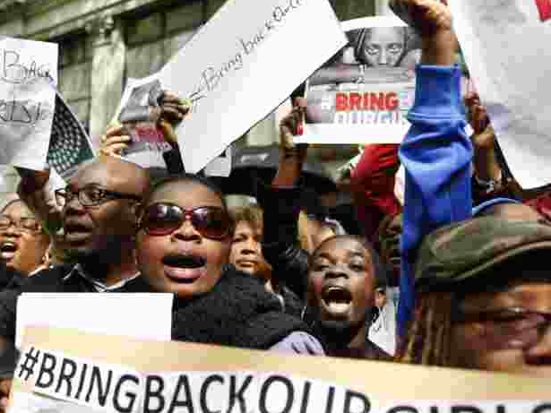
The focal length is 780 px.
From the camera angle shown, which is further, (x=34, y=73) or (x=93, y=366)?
(x=34, y=73)

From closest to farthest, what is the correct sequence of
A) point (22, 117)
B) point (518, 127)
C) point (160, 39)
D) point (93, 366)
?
point (93, 366), point (518, 127), point (22, 117), point (160, 39)

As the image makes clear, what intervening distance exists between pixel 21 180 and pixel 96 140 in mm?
9340

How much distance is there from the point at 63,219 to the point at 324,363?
182 centimetres

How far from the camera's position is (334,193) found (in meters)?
6.67

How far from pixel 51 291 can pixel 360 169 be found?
168cm

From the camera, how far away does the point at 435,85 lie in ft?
5.90

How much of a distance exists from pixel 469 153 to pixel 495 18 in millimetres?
385

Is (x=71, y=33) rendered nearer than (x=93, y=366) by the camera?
No

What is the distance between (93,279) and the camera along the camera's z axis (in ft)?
8.83

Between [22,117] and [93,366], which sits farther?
[22,117]

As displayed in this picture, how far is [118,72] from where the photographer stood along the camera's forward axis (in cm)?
1329

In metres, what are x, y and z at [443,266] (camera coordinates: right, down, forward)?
(0.32, 0.11, 1.44)

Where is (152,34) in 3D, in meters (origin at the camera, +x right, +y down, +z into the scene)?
(-2.04, -2.86, 12.90)

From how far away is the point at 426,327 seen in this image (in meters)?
1.47

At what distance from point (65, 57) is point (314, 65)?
12603 millimetres

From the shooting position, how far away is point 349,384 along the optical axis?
4.10ft

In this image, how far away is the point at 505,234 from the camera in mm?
1405

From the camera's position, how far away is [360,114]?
4337 mm

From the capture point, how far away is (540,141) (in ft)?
6.03

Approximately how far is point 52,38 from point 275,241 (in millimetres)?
12815

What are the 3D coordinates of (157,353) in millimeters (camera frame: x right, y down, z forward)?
(-214, 266, 1427)

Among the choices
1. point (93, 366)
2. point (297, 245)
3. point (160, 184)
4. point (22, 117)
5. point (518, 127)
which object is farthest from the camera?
point (22, 117)
